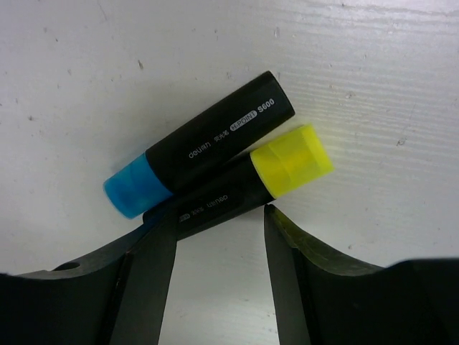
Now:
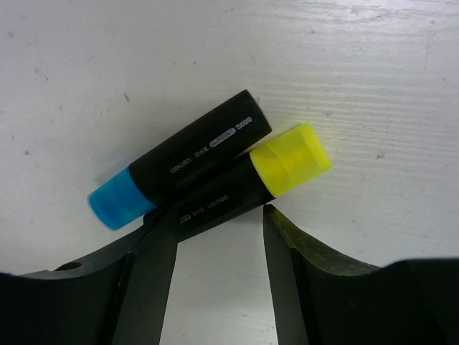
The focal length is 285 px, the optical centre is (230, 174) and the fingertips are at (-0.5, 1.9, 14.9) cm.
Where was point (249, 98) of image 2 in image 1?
[272, 79]
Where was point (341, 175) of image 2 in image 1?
[358, 160]
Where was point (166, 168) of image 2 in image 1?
[184, 153]
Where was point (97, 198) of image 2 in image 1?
[112, 185]
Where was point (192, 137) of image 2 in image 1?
[212, 120]
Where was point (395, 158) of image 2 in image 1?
[416, 145]
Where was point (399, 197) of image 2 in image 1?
[416, 186]
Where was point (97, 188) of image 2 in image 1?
[113, 175]
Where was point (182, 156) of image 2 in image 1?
[201, 140]
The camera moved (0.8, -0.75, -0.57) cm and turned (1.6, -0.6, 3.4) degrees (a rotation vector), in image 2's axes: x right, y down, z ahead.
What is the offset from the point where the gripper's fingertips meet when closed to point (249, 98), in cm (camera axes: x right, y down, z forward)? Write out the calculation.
Match in image 1: (272, 79)
Lens distortion: small
Corrected for the turn = (272, 79) rotated by (-1.6, 0.6, -3.4) degrees = (269, 85)
Disparity in x = 269 - 249 = 20 px
Pixels from centre = 269 - 230 = 39 px
Depth = (focal length · move right - pixels from centre · move ahead) / disparity = (285 · 0.8 - 39 · (-0.57)) / 20 = (228 - (-22.23)) / 20 = 250.23 / 20 = 12.5 cm
Right of the camera = (x - centre x) · depth / focal length = (249 - 230) · 12.5 / 285 = 0.8 cm
Down from the camera = (y - centre y) · depth / focal length = (98 - 174) · 12.5 / 285 = -3.3 cm
From the fingertips = (right, down, depth) - fingertips = (0.8, -3.3, 12.5) - (-0.5, 1.9, 14.9) = (1.3, -5.2, -2.4) cm
Is that point where the fingertips would close? no
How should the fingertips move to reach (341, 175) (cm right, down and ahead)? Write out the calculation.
Match in image 1: (358, 160)
Lens distortion: small
Corrected for the turn = (358, 160) rotated by (-1.6, 0.6, -3.4) degrees = (361, 160)
Disparity in x = 361 - 341 = 20 px
Pixels from centre = 361 - 230 = 131 px
Depth = (focal length · move right - pixels from centre · move ahead) / disparity = (285 · 0.8 - 131 · (-0.57)) / 20 = (228 - (-74.67)) / 20 = 302.67 / 20 = 15.1 cm
Right of the camera = (x - centre x) · depth / focal length = (341 - 230) · 15.1 / 285 = 5.9 cm
Down from the camera = (y - centre y) · depth / focal length = (175 - 174) · 15.1 / 285 = 0.1 cm
From the fingertips = (right, down, depth) - fingertips = (5.9, 0.1, 15.1) - (-0.5, 1.9, 14.9) = (6.4, -1.8, 0.2) cm
Is that point where the fingertips would close? no
